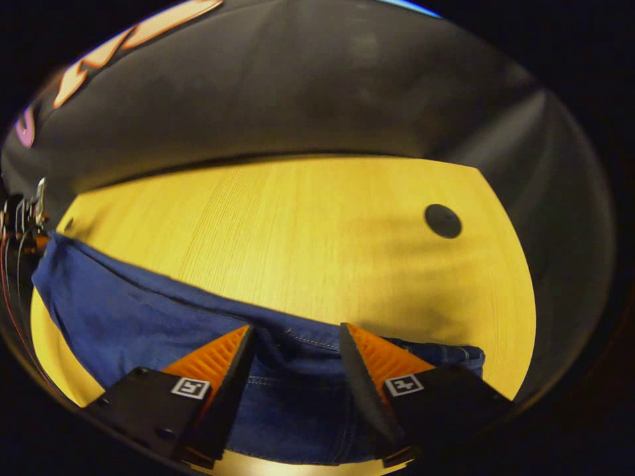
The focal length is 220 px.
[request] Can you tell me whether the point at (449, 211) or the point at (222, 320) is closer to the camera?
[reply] the point at (222, 320)
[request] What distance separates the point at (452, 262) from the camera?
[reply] 195 mm
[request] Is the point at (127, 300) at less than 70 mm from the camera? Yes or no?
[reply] no
